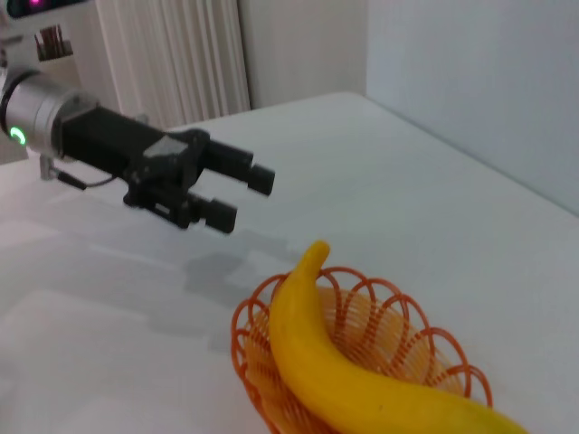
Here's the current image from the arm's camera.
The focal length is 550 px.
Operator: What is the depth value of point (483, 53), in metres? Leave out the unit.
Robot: 0.570
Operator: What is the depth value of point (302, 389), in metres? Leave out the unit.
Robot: 0.311
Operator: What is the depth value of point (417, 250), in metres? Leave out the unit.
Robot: 0.481
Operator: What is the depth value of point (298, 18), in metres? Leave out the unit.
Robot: 1.182
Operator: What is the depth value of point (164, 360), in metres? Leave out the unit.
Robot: 0.391
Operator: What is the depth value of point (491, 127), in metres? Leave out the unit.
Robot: 0.586
